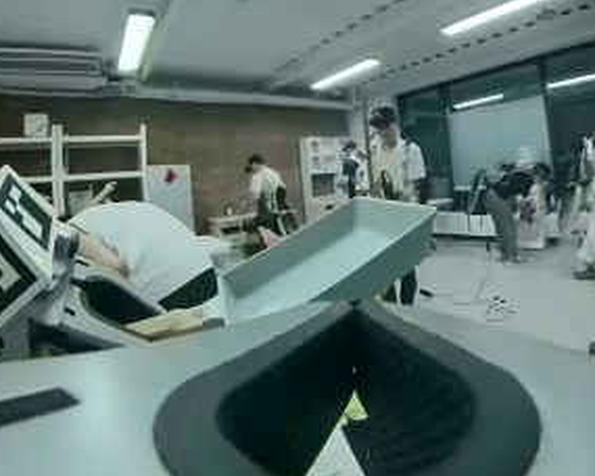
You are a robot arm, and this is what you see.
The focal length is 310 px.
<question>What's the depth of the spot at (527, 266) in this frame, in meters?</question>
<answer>About 2.973 meters.</answer>
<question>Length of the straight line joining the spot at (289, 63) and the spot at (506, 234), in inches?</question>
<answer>About 143.0 inches.</answer>
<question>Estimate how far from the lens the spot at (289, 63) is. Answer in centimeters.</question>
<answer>About 402.4 centimeters.</answer>
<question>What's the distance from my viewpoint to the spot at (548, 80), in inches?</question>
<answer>About 119.8 inches.</answer>
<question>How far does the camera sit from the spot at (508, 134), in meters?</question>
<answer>About 3.739 meters.</answer>
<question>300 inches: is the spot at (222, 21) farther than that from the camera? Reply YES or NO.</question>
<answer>NO.</answer>
